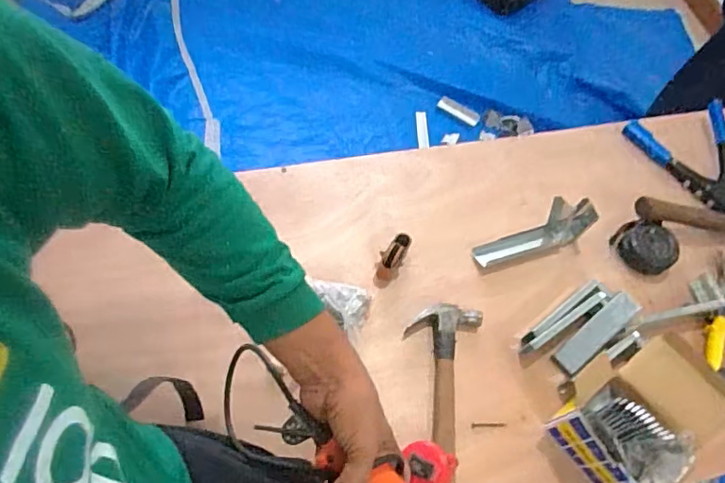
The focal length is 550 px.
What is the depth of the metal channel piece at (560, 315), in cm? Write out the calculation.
Edge pixels: (519, 353), (605, 287)
Physical span ≈ 15.7 cm
Span in the image = √((605 − 519)² + (353 − 287)²) = 108 px
Depth = focal length × physical span / span in the image = 550 × 15.7 / 108 = 80.0 cm
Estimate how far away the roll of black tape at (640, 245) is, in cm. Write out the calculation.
Edge pixels: (609, 244), (679, 244)
Physical span ≈ 11.2 cm
Span in the image = 679 − 609 = 70 px
Depth = focal length × physical span / span in the image = 550 × 11.2 / 70 = 88.0 cm
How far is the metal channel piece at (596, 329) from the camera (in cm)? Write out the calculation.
Edge pixels: (559, 370), (634, 300)
Physical span ≈ 14.5 cm
Span in the image = √((634 − 559)² + (370 − 300)²) = 103 px
Depth = focal length × physical span / span in the image = 550 × 14.5 / 103 = 77.4 cm
